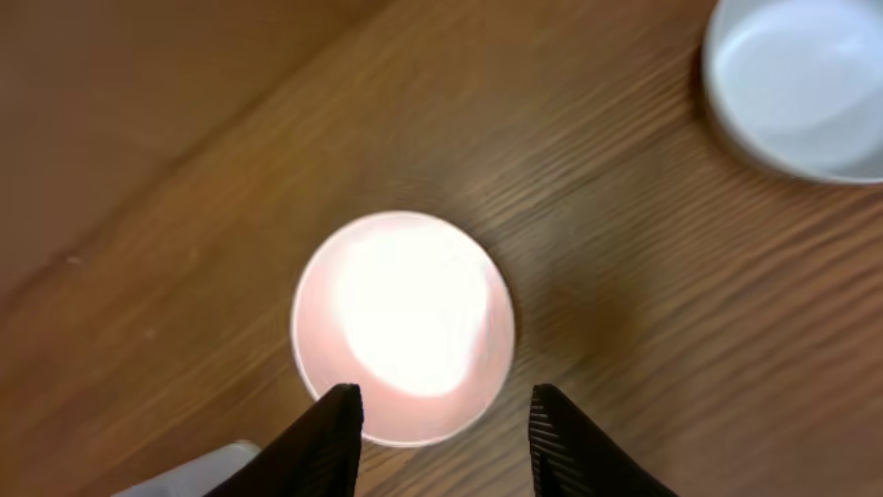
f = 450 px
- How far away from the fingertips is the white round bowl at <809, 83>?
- It's 27.1 centimeters.
